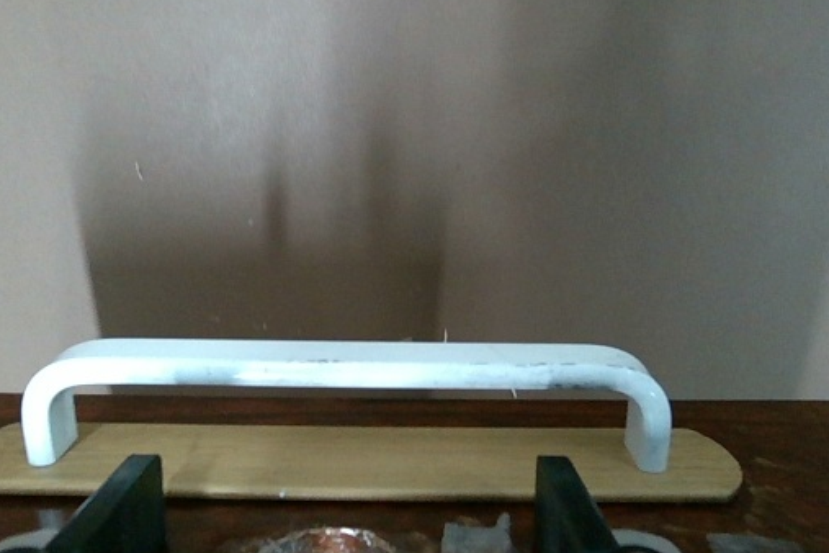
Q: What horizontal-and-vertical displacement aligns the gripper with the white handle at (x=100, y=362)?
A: Left 5.9 centimeters / up 3.3 centimeters.
